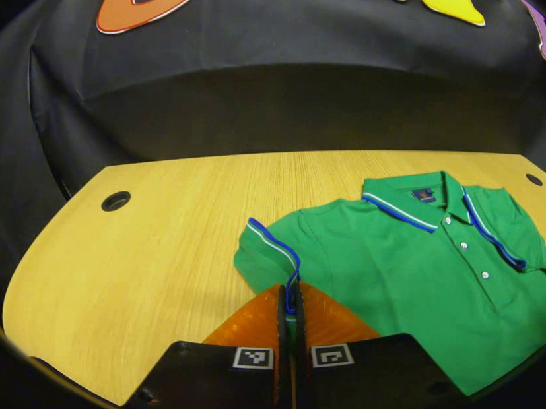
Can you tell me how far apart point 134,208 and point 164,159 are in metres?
0.119

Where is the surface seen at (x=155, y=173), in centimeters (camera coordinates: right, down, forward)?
(-20.0, -5.8, 31.6)

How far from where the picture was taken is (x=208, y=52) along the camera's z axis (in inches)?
8.12

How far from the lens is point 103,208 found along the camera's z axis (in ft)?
0.867

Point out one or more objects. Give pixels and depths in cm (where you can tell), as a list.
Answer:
- sleeve (267, 254): 19.1 cm
- wooden table (142, 258)
- green shirt (406, 271): 16.0 cm

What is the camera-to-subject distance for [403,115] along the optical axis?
0.876ft

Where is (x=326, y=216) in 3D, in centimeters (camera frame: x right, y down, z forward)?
(5.8, 1.5, 22.2)

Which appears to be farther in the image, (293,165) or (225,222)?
(293,165)

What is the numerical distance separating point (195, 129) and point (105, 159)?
8.80 inches

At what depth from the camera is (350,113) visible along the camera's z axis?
0.274 meters

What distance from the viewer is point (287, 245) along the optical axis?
0.197 m

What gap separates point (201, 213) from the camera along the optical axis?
9.54 inches

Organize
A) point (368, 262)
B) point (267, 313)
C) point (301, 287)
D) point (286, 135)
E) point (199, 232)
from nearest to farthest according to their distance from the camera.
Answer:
point (267, 313) < point (301, 287) < point (368, 262) < point (199, 232) < point (286, 135)

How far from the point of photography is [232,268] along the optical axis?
7.50 inches

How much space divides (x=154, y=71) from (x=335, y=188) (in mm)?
331

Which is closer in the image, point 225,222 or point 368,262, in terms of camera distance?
point 368,262

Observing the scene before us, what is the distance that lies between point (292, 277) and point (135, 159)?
35.3 cm

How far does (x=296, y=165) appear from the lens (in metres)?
0.314
